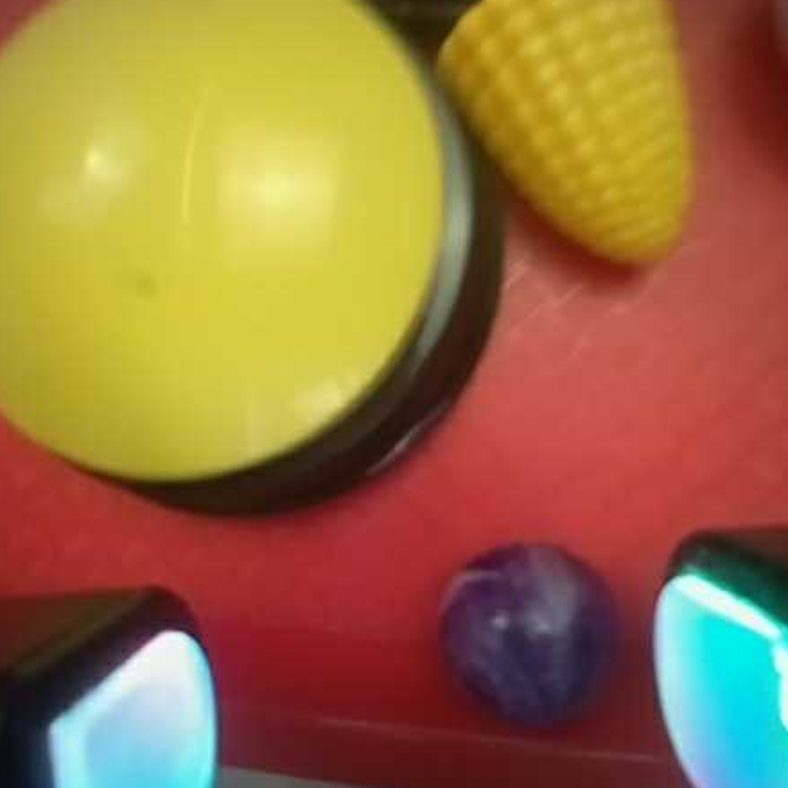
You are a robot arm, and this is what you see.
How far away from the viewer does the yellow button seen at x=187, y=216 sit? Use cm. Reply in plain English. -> Roughly 6.7 cm from the viewpoint.
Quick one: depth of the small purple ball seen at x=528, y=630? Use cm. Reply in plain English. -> Roughly 7.8 cm from the viewpoint.
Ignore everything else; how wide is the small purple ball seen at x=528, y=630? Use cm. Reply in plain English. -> The small purple ball seen at x=528, y=630: about 2.5 cm.
